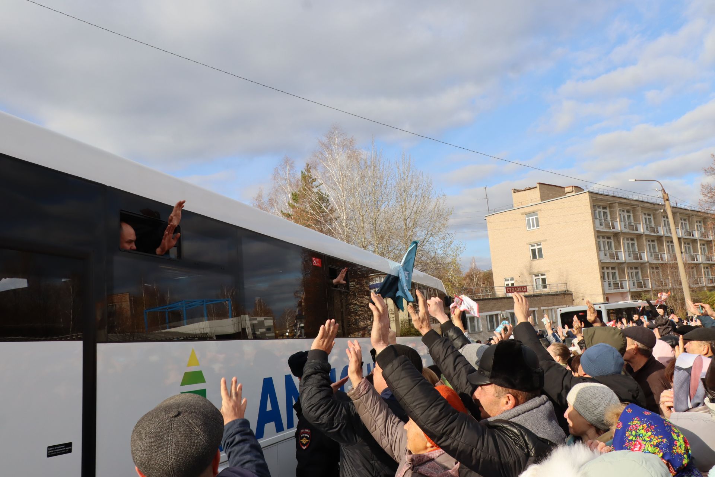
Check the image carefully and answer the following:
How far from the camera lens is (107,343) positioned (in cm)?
386

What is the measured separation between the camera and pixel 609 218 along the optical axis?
56.6m

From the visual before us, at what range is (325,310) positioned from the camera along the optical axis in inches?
288

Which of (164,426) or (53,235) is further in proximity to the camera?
(53,235)

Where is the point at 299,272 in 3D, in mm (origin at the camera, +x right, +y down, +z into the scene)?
(-742, 432, 6789)

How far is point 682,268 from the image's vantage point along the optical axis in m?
23.1

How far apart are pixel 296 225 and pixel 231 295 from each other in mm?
1866

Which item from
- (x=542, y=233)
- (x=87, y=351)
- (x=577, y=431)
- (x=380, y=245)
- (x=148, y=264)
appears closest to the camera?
(x=577, y=431)

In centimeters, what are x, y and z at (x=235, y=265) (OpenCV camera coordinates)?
(-127, 28, 550)

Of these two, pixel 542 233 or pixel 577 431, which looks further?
pixel 542 233

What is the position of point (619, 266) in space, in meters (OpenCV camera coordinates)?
(27.99, 3.00, 56.62)

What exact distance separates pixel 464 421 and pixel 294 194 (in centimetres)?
3425

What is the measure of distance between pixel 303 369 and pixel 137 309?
1.60 metres

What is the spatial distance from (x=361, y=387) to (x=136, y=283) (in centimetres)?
223

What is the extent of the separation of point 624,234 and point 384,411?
203ft

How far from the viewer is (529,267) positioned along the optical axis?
56125mm

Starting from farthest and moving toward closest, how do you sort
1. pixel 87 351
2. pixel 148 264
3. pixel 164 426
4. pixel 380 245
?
pixel 380 245
pixel 148 264
pixel 87 351
pixel 164 426

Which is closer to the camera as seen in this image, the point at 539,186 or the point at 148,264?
the point at 148,264

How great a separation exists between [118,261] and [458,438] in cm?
300

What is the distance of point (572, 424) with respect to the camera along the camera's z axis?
3.15m

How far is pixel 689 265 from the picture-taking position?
193 feet

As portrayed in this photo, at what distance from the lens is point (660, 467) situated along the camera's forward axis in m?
1.71

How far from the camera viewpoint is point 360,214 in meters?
31.0
